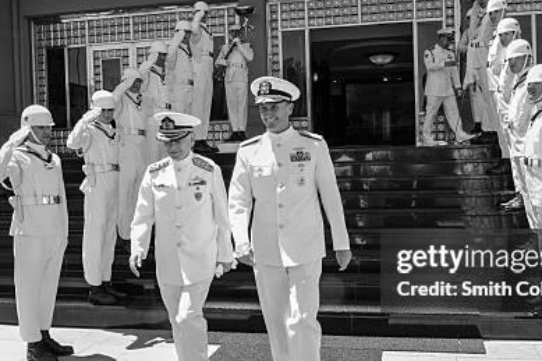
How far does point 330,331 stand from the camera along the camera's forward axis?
6804 millimetres

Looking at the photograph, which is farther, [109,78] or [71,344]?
[109,78]

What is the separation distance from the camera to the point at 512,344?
20.1 ft

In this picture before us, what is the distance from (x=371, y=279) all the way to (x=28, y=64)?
451 inches

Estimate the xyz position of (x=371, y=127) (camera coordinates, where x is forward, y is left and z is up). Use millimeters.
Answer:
(17430, -2634, 1389)

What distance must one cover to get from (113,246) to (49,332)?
4.34 feet

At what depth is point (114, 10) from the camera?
1533 cm

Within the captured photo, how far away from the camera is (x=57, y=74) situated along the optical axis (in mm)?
16008

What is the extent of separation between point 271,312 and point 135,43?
38.6ft

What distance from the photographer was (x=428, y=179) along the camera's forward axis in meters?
9.22

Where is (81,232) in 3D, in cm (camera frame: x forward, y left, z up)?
(935, 260, -71)

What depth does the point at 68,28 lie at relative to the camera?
15.8 m

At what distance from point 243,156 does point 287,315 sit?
46.2 inches

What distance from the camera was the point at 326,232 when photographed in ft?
28.1

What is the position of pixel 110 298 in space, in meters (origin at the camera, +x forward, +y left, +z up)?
(7.59, 1.79, -1.32)

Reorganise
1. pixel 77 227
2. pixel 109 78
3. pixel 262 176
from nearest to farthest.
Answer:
pixel 262 176 < pixel 77 227 < pixel 109 78

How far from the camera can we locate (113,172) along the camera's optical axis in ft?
25.8

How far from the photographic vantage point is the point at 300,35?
46.6 ft

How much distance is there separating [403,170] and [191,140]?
517 cm

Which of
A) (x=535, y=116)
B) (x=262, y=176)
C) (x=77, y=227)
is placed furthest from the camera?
(x=77, y=227)

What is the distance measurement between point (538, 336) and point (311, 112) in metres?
8.77

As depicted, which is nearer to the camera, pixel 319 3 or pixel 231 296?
pixel 231 296

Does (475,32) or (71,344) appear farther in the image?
(475,32)
